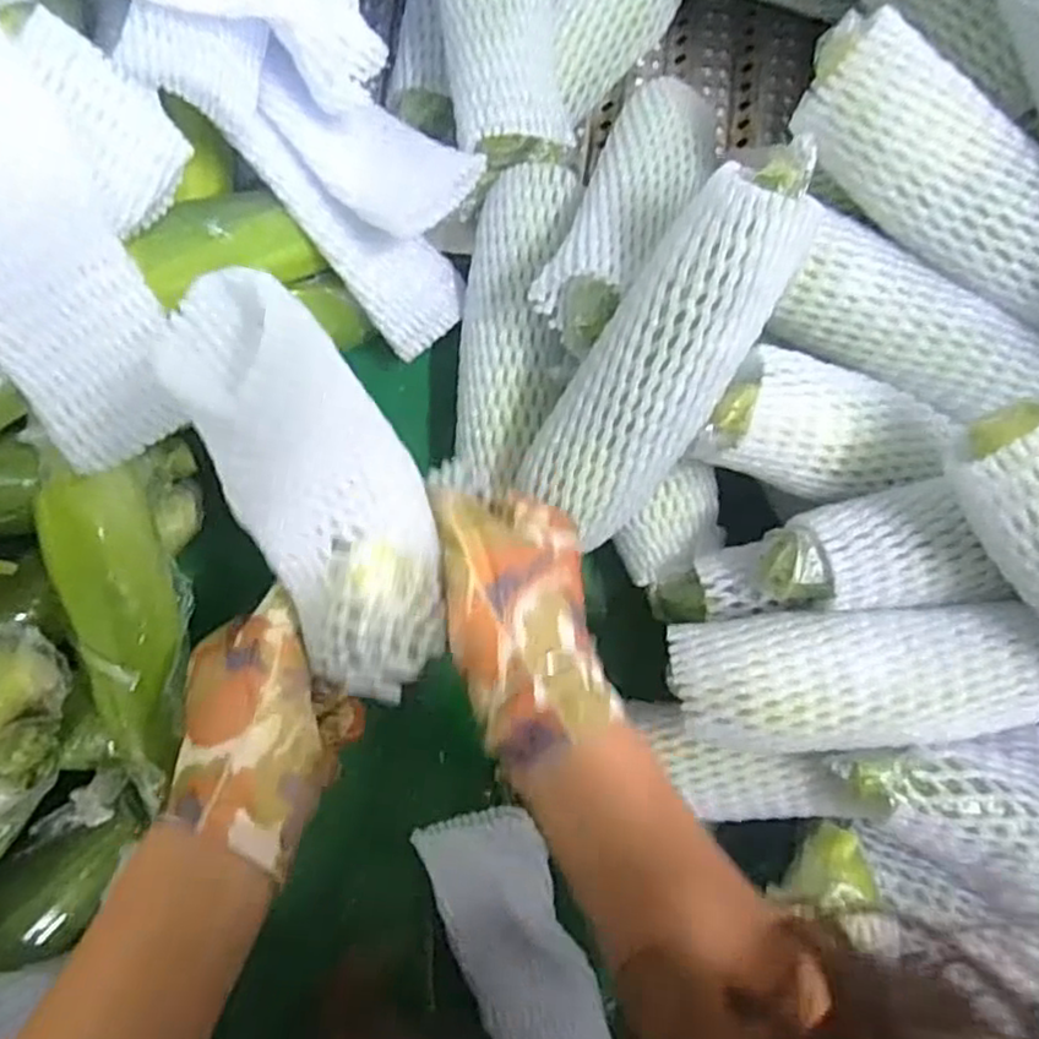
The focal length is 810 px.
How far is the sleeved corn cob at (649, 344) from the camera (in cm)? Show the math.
Edges: (806, 139), (567, 514)
Real span ≈ 22.2 cm
Span in pixels = √((806 - 567)² + (514 - 139)²) = 445 px
Distance from the camera = focal length × real span / span in pixels = 810 × 22.2 / 445 = 40.4 cm
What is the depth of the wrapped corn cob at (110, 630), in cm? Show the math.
Edges: (54, 457), (155, 808)
Real span ≈ 18.9 cm
Span in pixels = √((155 - 54)² + (808 - 457)²) = 365 px
Distance from the camera = focal length × real span / span in pixels = 810 × 18.9 / 365 = 41.9 cm
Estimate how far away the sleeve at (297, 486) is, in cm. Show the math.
Edges: (207, 275), (418, 674)
Real span ≈ 16.5 cm
Span in pixels = √((418 - 207)² + (674 - 275)²) = 451 px
Distance from the camera = focal length × real span / span in pixels = 810 × 16.5 / 451 = 29.6 cm
